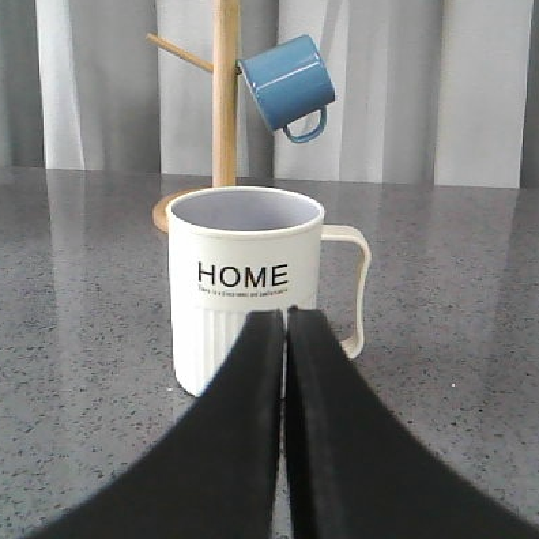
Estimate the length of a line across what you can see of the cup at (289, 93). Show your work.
Actual span: about 6.8 cm
Edges: (257, 107), (329, 77)
Apparent span = sqrt((329 - 257)^2 + (107 - 77)^2) = 78 px
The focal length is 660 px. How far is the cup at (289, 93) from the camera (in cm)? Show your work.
Distance from the camera = focal length * actual span / apparent span = 660 * 6.8 / 78 = 57.5 cm
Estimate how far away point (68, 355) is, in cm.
38.3
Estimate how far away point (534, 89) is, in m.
0.73
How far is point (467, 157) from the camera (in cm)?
74.5
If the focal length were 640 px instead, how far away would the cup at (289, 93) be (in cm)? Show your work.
Distance from the camera = focal length * actual span / apparent span = 640 * 6.8 / 78 = 55.8 cm
